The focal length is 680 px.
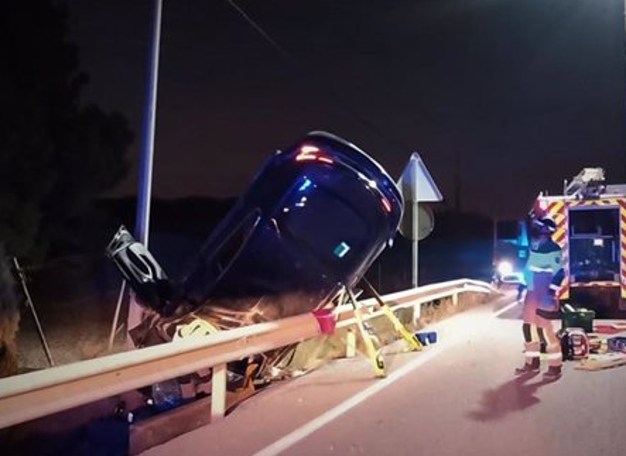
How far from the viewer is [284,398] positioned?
718 cm

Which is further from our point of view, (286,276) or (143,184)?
(143,184)

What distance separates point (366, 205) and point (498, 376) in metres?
3.25

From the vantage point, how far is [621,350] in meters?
9.86

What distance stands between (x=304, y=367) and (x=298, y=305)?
6.37 feet

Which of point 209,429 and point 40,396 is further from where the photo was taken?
point 209,429

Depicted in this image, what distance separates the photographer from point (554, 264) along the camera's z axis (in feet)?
28.2

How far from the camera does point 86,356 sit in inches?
413

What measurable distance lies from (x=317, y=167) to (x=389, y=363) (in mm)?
4074

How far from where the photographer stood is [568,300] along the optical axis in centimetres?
1539

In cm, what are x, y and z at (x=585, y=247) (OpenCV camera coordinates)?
(690, 50, 1655)

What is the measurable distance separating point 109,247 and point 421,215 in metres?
8.10

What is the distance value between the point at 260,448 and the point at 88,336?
8772mm

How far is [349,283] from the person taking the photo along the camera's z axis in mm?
7184

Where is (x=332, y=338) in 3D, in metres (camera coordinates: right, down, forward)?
(0.31, 1.73, 10.53)

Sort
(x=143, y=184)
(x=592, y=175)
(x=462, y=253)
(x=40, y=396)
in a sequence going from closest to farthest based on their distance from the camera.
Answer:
(x=40, y=396) → (x=143, y=184) → (x=592, y=175) → (x=462, y=253)

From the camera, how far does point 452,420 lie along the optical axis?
6.09 m

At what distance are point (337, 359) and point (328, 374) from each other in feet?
4.03

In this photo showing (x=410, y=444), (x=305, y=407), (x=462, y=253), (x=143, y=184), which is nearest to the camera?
(x=410, y=444)

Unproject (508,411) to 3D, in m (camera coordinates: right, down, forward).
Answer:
(1.89, 1.79, 6.36)

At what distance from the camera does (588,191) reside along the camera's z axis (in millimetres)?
14711

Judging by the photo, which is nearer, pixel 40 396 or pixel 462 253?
pixel 40 396

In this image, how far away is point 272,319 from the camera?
7.38 m
